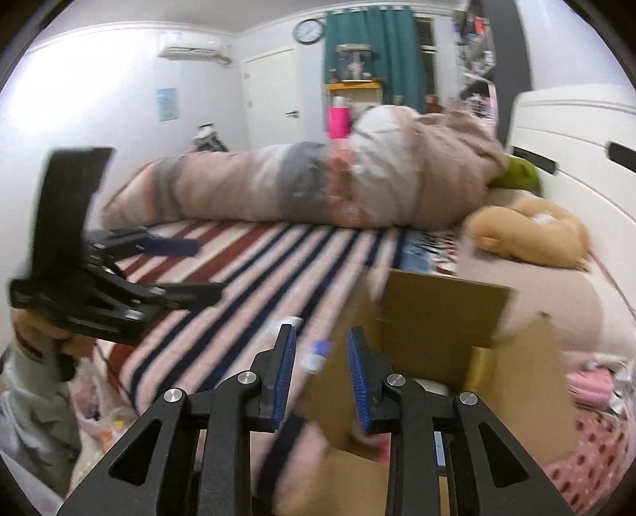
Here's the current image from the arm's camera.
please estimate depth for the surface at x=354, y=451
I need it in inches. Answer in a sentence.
Along the camera's viewing axis, the surface at x=354, y=451 is 8.8 inches out.
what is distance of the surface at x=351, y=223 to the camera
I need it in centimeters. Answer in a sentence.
The range from the camera to the surface at x=351, y=223 is 69.6 centimeters.
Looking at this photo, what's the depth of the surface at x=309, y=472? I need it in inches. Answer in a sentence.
The depth of the surface at x=309, y=472 is 8.1 inches.
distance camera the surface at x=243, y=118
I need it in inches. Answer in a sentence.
The depth of the surface at x=243, y=118 is 116.2 inches.
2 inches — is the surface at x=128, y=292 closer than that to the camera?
nope
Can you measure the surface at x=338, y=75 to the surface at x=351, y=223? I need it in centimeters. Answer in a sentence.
In the real scene, the surface at x=338, y=75 and the surface at x=351, y=223 are separated by 259.1 centimeters, point to point.
